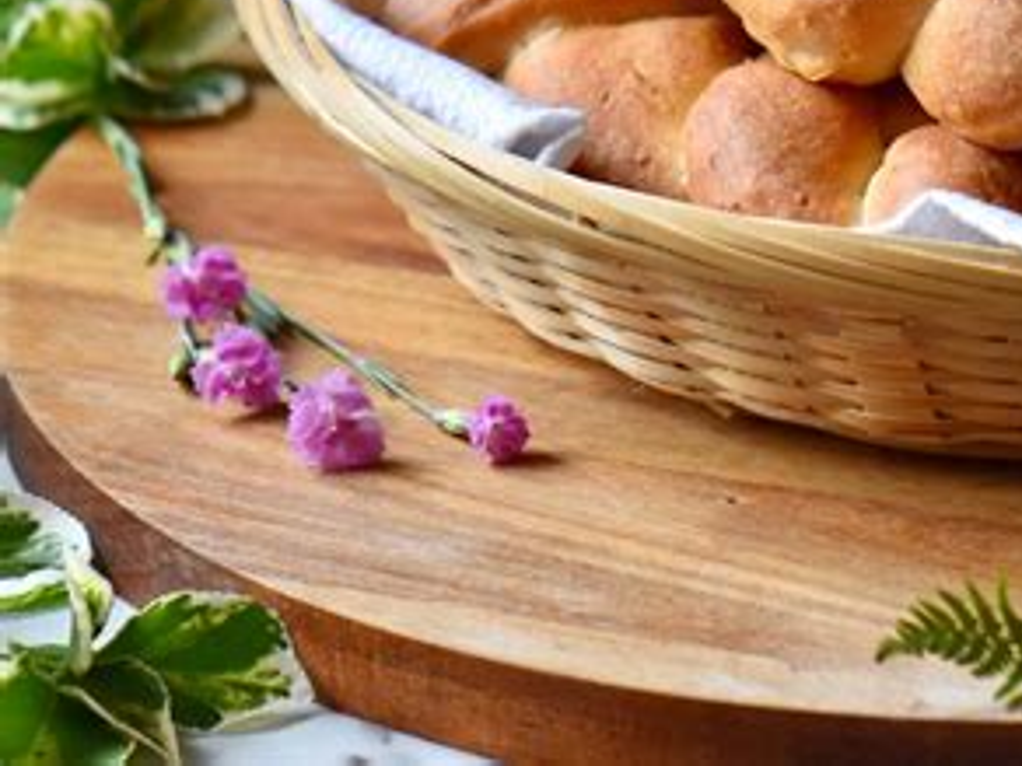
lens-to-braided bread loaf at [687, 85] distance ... 100 centimetres.
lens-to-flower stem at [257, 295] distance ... 104 centimetres.
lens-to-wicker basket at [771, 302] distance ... 96 centimetres.
